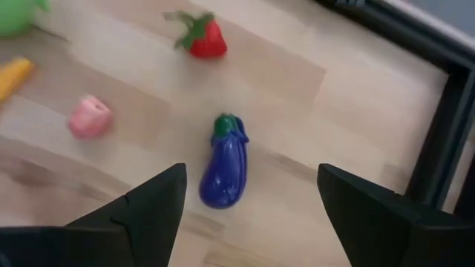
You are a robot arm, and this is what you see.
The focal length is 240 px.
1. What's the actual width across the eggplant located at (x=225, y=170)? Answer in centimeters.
2.8
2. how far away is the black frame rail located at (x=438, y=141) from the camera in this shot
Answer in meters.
0.217
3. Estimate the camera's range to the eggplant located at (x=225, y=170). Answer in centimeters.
17.9
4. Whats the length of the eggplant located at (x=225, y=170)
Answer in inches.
2.9
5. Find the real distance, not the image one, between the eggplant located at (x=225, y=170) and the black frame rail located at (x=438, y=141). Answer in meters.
0.196
